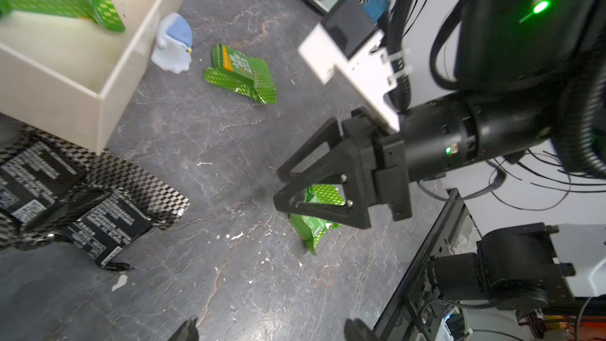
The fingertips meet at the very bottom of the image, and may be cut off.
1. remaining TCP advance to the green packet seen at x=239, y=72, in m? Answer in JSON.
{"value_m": 0.244}
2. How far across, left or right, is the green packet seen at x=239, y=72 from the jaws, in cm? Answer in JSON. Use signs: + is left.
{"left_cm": 3.7}
